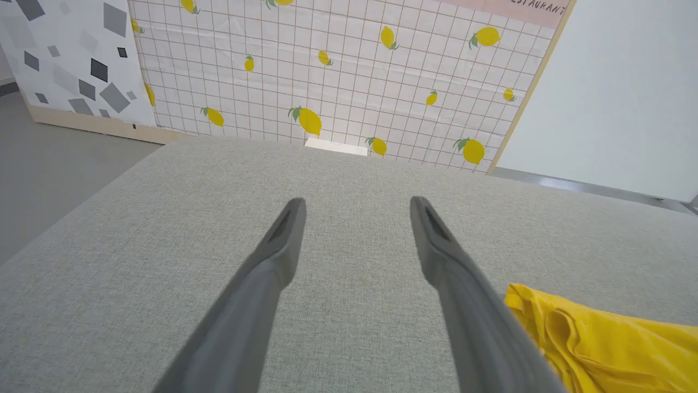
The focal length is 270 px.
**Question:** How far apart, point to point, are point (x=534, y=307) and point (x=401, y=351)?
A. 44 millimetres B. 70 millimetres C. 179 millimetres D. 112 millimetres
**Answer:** D

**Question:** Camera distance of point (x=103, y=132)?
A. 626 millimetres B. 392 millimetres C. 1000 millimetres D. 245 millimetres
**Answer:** C

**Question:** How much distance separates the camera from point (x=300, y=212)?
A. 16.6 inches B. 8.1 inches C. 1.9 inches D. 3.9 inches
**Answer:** D

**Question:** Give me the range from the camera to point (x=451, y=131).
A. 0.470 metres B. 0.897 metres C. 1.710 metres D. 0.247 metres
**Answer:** B

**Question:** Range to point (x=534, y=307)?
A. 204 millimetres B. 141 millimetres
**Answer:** A

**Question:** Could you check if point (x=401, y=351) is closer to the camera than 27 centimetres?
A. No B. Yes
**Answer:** B

